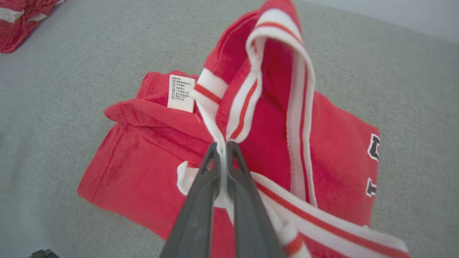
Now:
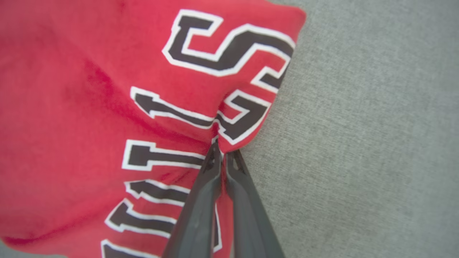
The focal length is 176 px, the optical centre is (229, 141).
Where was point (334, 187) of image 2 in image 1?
[383, 220]
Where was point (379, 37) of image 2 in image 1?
[396, 123]
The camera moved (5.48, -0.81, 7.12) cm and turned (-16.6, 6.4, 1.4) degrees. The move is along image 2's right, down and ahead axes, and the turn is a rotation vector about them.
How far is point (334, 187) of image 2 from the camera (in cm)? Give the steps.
Match in image 1: (383, 220)
Lens distortion: too large to triangulate
Estimated depth ≈ 10.2 cm
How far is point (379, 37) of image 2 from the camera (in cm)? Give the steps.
Match in image 1: (396, 123)
Lens distortion: too large to triangulate
Estimated depth ≈ 10.4 cm
